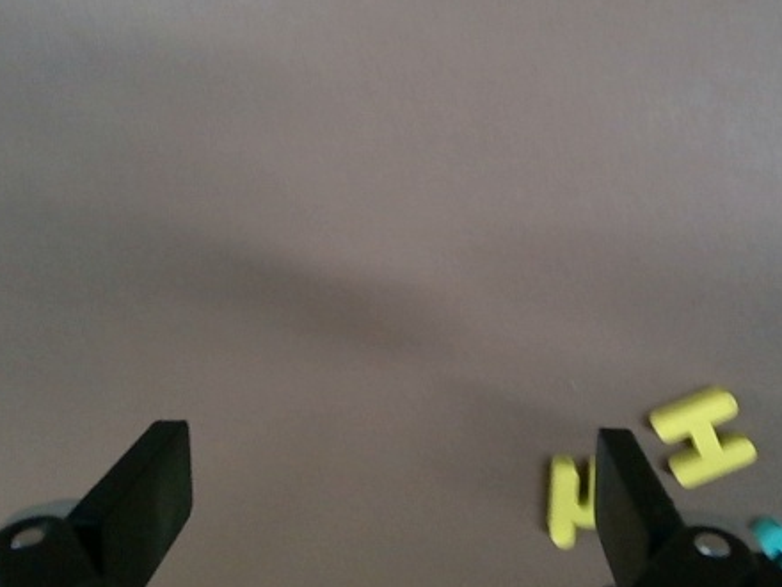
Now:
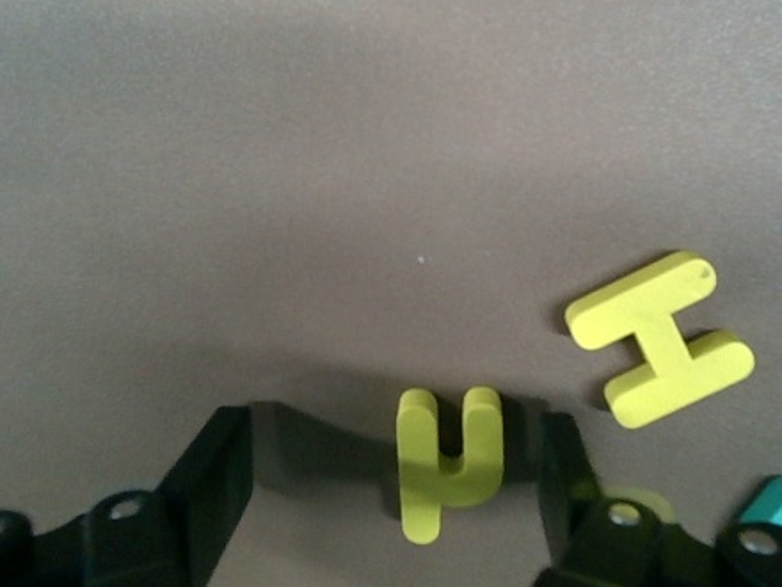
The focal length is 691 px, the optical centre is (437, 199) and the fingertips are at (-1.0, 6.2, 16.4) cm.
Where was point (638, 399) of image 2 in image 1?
[691, 471]
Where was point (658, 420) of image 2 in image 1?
[703, 485]
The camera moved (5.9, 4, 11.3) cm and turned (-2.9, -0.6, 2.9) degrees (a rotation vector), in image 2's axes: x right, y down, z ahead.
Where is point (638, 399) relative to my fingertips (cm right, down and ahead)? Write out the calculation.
Match in image 1: (691, 471)
Lens distortion: small
Without the rotation = (691, 471) rotated by (2.9, 0.6, -2.9) degrees = (707, 419)
Shift in x = 707 − 638 = 69 px
Pixels from centre = 707 − 437 = 270 px
Depth = (focal length × move right − pixels from centre × move ahead) ÷ shift = (691 × 5.9 − 270 × 11.3) ÷ 69 = (4076.9 − 3051) ÷ 69 = 1025.9 ÷ 69 = 14.9 cm
Right of the camera = (x − centre x) × depth ÷ focal length = (638 − 437) × 14.9 ÷ 691 = 4.3 cm
Down from the camera = (y − centre y) × depth ÷ focal length = (399 − 199) × 14.9 ÷ 691 = 4.3 cm
Offset = (right, down, depth) − fingertips = (4.3, 4.3, 14.9) − (-1.0, 6.2, 16.4) = (5.3, -1.9, -1.5) cm
Between the fingers? no
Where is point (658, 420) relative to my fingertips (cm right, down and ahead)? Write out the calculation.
Match in image 1: (703, 485)
Lens distortion: small
Without the rotation = (703, 485) rotated by (2.9, 0.6, -2.9) degrees = (719, 432)
Shift in x = 719 − 658 = 61 px
Pixels from centre = 719 − 437 = 282 px
Depth = (focal length × move right − pixels from centre × move ahead) ÷ shift = (691 × 5.9 − 282 × 11.3) ÷ 61 = (4076.9 − 3186.6) ÷ 61 = 890.3 ÷ 61 = 14.6 cm
Right of the camera = (x − centre x) × depth ÷ focal length = (658 − 437) × 14.6 ÷ 691 = 4.7 cm
Down from the camera = (y − centre y) × depth ÷ focal length = (420 − 199) × 14.6 ÷ 691 = 4.7 cm
Offset = (right, down, depth) − fingertips = (4.7, 4.7, 14.6) − (-1.0, 6.2, 16.4) = (5.7, -1.5, -1.8) cm
Between the fingers? no
